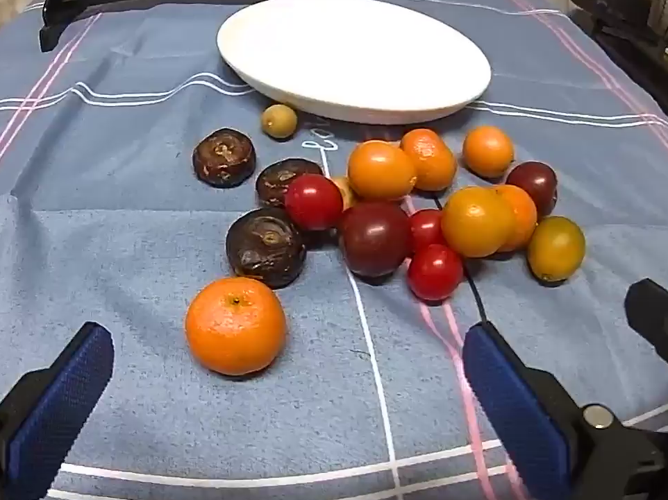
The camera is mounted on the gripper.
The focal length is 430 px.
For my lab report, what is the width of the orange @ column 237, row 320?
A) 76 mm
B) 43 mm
B
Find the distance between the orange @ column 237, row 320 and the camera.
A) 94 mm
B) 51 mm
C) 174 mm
C
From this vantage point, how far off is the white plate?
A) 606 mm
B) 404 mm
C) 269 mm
B
